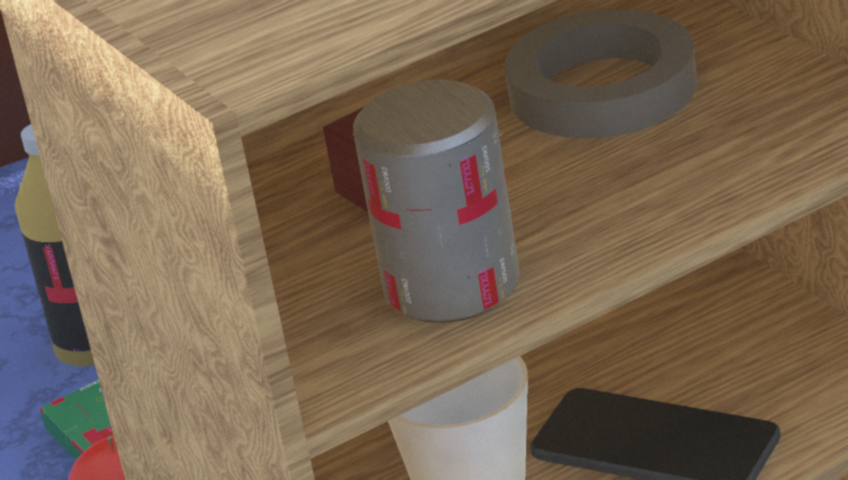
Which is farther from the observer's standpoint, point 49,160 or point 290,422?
point 49,160

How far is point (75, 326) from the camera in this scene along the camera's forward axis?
205.6 centimetres

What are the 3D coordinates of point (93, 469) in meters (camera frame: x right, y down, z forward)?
(-0.237, 0.165, 1.837)

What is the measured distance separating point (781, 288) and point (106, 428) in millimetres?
571

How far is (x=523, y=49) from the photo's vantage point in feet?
5.063

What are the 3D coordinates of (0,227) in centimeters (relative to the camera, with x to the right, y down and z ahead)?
(-37.8, -1.1, 228.5)

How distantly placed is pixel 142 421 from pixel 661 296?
0.381 metres

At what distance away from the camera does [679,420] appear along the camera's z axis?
1.551m

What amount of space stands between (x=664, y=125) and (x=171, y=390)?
0.327m

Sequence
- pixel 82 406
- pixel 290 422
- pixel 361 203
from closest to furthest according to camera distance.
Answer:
pixel 290 422
pixel 361 203
pixel 82 406

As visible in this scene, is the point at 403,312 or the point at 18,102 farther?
the point at 18,102

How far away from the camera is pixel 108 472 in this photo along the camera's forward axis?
1832 mm

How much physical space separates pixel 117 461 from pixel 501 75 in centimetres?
45.8

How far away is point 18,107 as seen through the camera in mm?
2359

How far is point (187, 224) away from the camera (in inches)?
49.89

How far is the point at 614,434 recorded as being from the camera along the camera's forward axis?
154.9 centimetres

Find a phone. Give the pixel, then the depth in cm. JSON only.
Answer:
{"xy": [653, 439], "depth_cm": 153.9}

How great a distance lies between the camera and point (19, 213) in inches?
79.39
